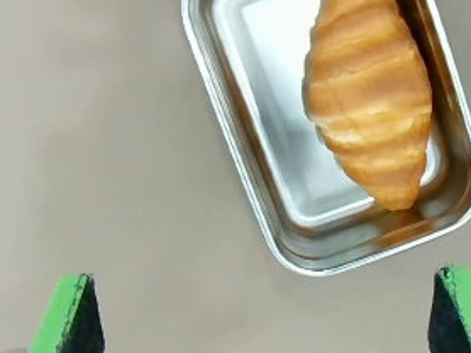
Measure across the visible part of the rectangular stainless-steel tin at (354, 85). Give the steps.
Real size ≈ 13.1 cm
Edge pixels: (223, 132), (450, 52)
Apparent size = √((450 − 223)² + (132 − 52)²) = 241 px
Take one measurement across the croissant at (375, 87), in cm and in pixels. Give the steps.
Real size ≈ 7.1 cm
Edge pixels: (304, 87), (429, 87)
Apparent size = 429 − 304 = 125 px
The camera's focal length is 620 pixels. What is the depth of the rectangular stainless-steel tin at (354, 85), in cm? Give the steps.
Distance = focal length × real size ÷ apparent size = 620 × 13.1 ÷ 241 = 33.7 cm
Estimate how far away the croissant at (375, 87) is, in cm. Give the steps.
Distance = focal length × real size ÷ apparent size = 620 × 7.1 ÷ 125 = 35.2 cm
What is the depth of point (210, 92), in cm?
33.9
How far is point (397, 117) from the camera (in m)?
0.322
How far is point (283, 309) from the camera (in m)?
0.400
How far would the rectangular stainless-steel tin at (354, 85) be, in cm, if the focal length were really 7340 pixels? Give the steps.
Distance = focal length × real size ÷ apparent size = 7340 × 13.1 ÷ 241 = 399.0 cm
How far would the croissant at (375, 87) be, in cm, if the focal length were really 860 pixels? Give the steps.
Distance = focal length × real size ÷ apparent size = 860 × 7.1 ÷ 125 = 48.8 cm
